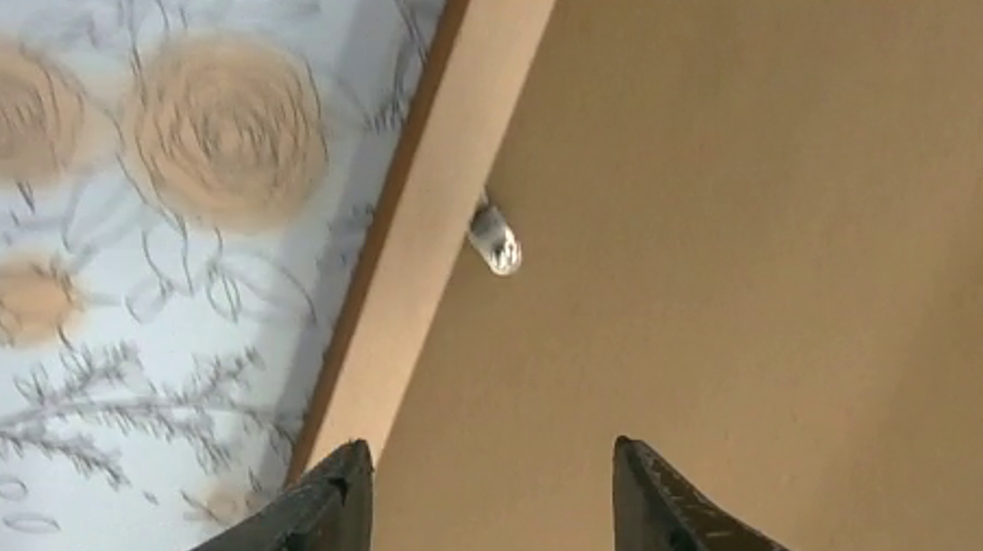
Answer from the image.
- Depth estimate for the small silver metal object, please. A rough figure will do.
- From where the picture was taken, the small silver metal object is about 7 inches away.
